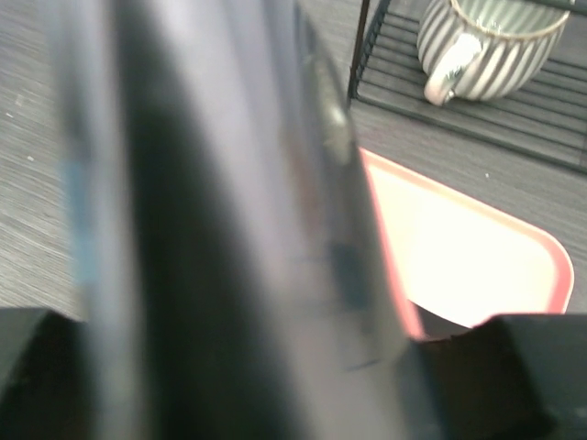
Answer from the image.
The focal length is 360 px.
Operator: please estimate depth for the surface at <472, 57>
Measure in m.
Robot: 0.246
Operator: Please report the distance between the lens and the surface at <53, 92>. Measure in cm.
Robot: 34.6
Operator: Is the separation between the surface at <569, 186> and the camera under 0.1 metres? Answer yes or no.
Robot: No
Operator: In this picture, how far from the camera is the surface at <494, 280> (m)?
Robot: 0.278
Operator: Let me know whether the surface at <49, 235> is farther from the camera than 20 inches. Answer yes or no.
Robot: No
